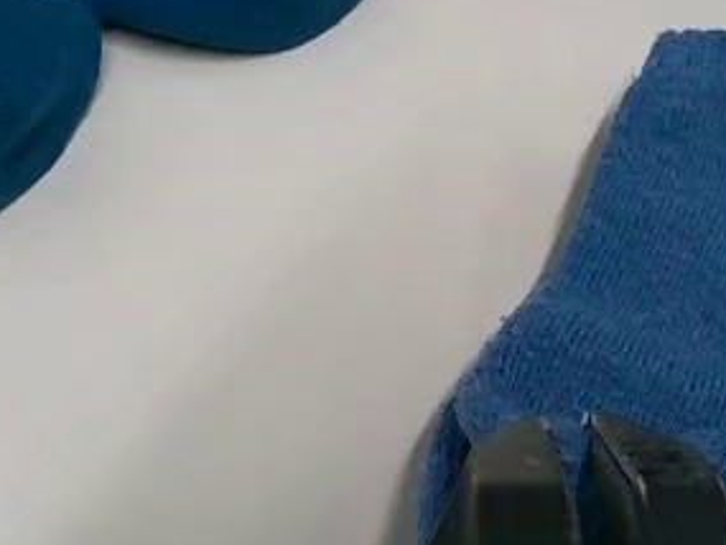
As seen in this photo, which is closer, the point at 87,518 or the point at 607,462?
the point at 607,462

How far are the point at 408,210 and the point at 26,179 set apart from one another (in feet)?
0.200

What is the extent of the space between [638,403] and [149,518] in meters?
0.068

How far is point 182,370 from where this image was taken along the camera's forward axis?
0.486ft

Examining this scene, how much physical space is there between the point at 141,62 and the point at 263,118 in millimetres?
26

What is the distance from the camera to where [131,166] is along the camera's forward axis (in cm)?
17.5

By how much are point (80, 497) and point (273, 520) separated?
25 millimetres

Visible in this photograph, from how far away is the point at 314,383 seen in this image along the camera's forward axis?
0.486 feet

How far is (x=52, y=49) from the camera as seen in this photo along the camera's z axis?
0.575ft

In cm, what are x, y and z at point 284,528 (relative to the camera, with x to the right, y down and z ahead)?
(-1.0, 3.4, 13.3)

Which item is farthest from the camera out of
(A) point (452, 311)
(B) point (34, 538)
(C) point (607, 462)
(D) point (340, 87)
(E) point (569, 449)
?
(D) point (340, 87)

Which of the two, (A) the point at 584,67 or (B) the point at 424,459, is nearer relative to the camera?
(B) the point at 424,459

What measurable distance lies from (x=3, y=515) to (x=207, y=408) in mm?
29

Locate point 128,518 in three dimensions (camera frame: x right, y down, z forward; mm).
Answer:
(-30, 32, 132)

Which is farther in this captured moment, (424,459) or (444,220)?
(444,220)

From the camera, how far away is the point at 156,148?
0.179 m

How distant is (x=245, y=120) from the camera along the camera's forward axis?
186 mm

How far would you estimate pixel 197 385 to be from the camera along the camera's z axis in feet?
0.481

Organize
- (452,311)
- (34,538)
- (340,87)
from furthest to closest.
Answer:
(340,87)
(452,311)
(34,538)

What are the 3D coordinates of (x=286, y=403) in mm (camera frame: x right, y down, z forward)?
(-11, 19, 146)

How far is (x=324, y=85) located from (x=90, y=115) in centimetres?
4.2

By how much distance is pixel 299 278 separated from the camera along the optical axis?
162 millimetres

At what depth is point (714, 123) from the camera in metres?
0.177
